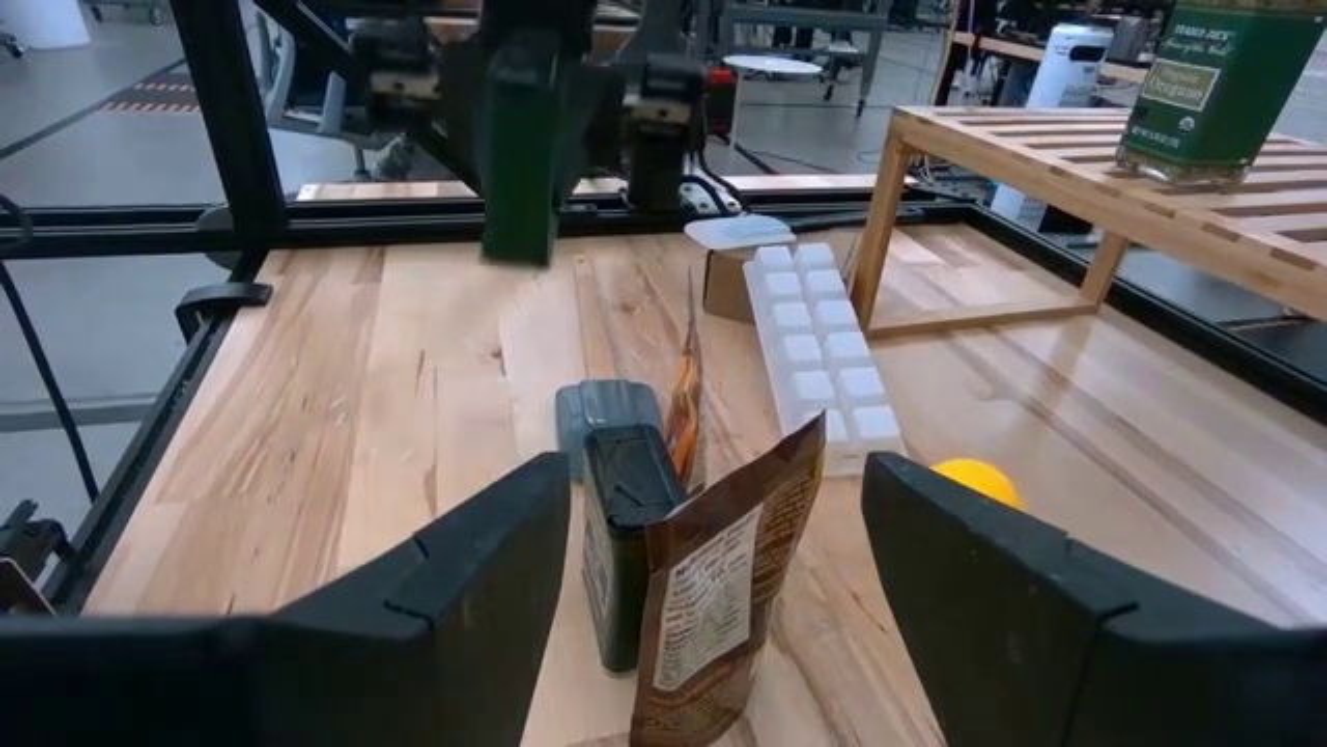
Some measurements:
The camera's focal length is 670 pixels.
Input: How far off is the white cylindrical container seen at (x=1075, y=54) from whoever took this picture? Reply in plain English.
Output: That's 191.8 cm.
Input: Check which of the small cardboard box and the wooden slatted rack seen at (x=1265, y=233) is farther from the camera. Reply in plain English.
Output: The small cardboard box, by depth.
